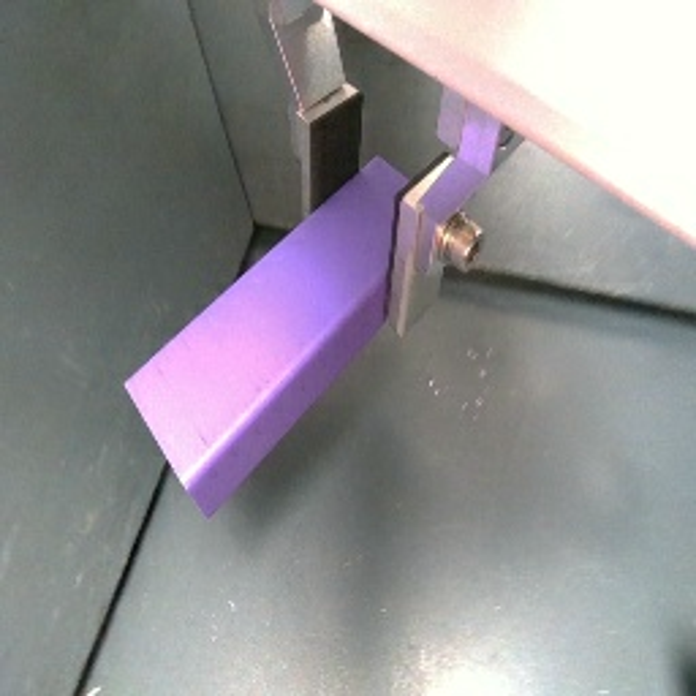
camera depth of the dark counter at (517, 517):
17.6 centimetres
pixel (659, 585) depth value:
16.3 centimetres
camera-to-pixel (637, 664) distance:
15.2 centimetres
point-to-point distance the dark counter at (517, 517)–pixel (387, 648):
6.7 centimetres
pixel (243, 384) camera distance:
12.9 centimetres
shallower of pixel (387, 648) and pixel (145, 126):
pixel (387, 648)
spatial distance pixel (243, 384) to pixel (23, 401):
8.6 centimetres
